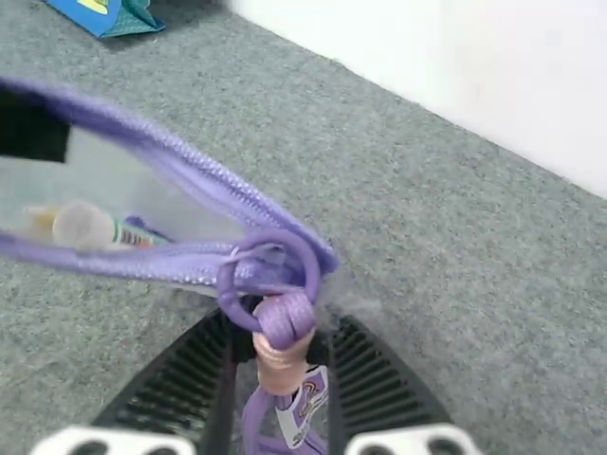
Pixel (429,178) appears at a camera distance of 401 mm.
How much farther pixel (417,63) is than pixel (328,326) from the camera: 327 mm.
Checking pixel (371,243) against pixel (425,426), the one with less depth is pixel (425,426).
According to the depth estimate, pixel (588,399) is 289 mm from the camera.
